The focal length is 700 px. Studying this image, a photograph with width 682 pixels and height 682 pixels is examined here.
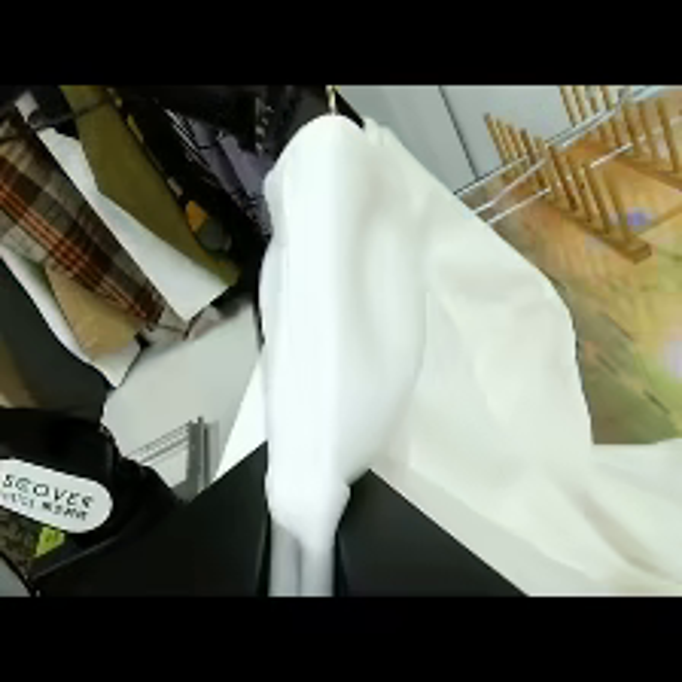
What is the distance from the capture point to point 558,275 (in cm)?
82.0

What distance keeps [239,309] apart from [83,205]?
29.3 cm

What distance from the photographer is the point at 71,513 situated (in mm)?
543

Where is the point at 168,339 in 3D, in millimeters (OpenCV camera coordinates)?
(-222, -68, 1219)

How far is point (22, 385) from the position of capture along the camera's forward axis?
45.34 inches

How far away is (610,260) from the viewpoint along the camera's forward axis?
0.784 m

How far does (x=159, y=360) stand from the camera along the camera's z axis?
3.807ft

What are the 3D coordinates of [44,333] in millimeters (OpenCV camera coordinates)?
(-411, -73, 1138)

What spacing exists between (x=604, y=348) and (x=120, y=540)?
1.570 feet

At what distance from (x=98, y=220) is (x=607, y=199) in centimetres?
74.8

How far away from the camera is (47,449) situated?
536 millimetres

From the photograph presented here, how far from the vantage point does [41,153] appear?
3.371 ft

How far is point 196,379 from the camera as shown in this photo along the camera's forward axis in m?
1.030

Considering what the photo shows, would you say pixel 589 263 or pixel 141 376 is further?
pixel 141 376

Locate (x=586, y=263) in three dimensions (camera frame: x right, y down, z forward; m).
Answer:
(0.334, -0.132, 0.804)

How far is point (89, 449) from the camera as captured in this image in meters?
0.567

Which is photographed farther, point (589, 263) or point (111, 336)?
point (111, 336)

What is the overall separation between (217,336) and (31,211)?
337 mm

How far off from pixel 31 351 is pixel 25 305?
0.249 ft

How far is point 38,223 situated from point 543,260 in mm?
736
